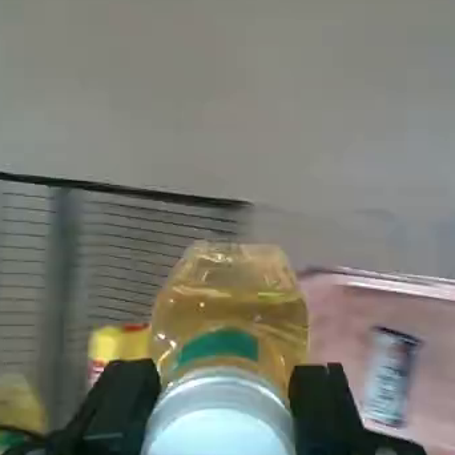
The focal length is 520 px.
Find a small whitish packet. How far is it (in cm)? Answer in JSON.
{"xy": [395, 349], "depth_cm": 49.5}
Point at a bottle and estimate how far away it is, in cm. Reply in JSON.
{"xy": [229, 315], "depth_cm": 17.1}
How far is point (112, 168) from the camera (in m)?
0.638
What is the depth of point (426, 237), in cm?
50.8
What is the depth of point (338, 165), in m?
0.540
